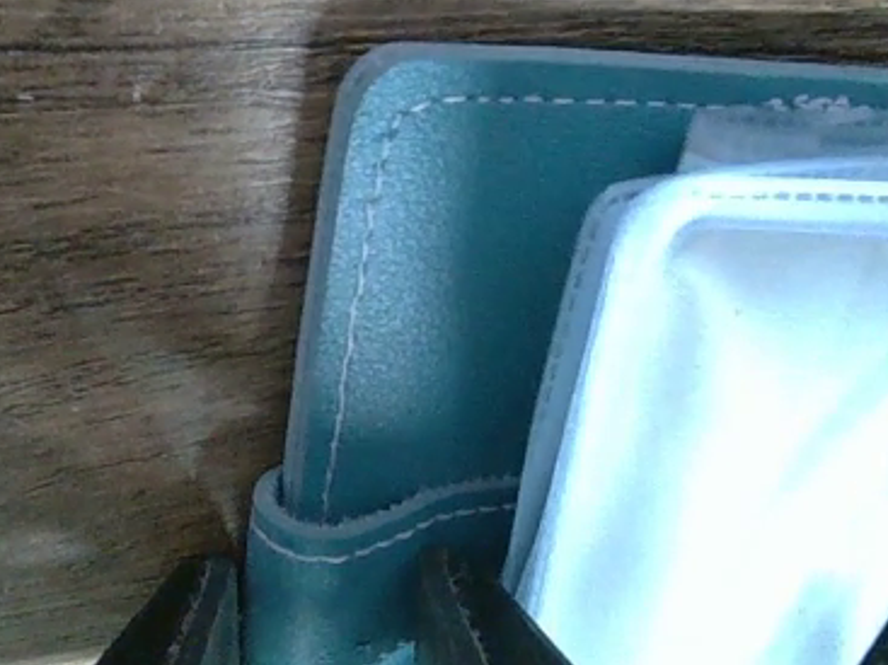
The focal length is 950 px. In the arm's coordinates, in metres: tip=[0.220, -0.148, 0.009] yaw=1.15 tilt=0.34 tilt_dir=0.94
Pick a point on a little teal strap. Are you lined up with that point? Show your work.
Little teal strap: pixel (327, 586)
Going straight down, the gripper lands at: (330, 612)
Gap right in the image ~ -0.002 m
Gap up in the image ~ 0.008 m
Image right, in the arm's axes = (cos(yaw), sin(yaw)) = (cos(1.15), sin(1.15)) = (0.408, 0.913)
Image up, in the arm's axes = (-sin(yaw), cos(yaw)) = (-0.913, 0.408)
Move = gap right * image right + gap up * image up = -0.002 * (0.408, 0.913) + 0.008 * (-0.913, 0.408) = (-0.008, 0.001) m
Goal = tip + move = (0.220, -0.148) + (-0.008, 0.001) = (0.212, -0.147) m
Distance to move = sqrt((-0.008)**2 + 0.001**2) = 0.008 m
Lined up (within 0.02 m)? 0.008 < 0.02, so yes
